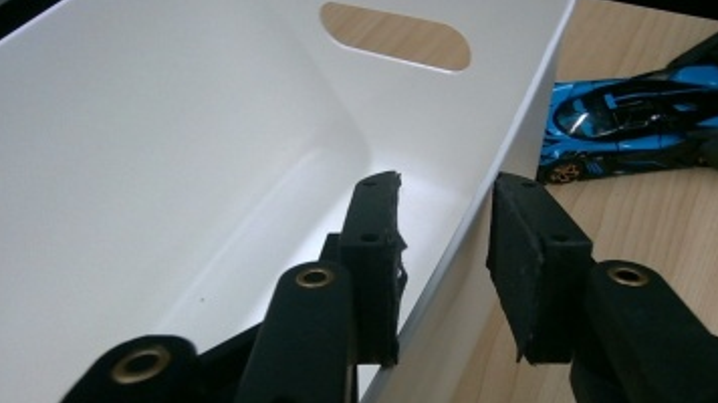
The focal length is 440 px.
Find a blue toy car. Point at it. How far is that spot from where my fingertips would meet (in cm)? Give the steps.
Where the fingertips would meet: at (439, 206), depth ≈ 10.8 cm
Blue toy car: at (622, 121), depth ≈ 26.4 cm
Ahead = object depth - fingertip depth = 26.4 - 10.8 = 15.6 cm
Right of the fingertips ≈ 11.8 cm
Down from the fingertips ≈ -5.9 cm
Distance = √(ahead² + right² + down²) = √(15.6² + 11.8² + (-5.9)²) = 20.4 cm
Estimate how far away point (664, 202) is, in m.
0.260
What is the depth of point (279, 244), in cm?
25.4
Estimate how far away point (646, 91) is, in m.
0.271
